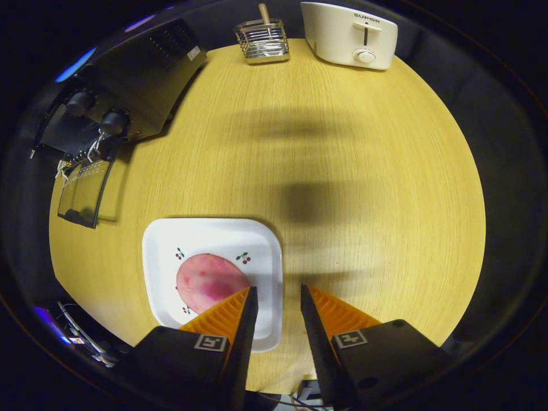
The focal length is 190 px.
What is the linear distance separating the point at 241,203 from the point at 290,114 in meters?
0.126

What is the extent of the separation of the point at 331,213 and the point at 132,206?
0.837ft

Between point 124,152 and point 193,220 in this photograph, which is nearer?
point 193,220

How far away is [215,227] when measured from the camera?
0.177m

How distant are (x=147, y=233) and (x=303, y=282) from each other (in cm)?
18.7

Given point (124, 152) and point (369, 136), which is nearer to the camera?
point (369, 136)

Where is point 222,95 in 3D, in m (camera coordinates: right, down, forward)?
(-0.072, -0.177, 0.212)

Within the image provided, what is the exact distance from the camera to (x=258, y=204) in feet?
0.582

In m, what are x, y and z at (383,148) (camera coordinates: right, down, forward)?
(0.114, -0.070, 0.163)

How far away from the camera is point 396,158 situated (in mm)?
159

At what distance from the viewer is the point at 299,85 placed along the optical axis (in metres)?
0.195

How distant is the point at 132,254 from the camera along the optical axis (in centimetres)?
19.8

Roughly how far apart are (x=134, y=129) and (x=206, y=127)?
107 millimetres

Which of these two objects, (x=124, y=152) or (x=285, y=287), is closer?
(x=285, y=287)

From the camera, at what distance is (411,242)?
147 mm

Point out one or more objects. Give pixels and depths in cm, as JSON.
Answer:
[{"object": "round pink food slice", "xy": [209, 279], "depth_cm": 17.0}]

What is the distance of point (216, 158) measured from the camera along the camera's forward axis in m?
0.192

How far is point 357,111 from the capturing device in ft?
0.574
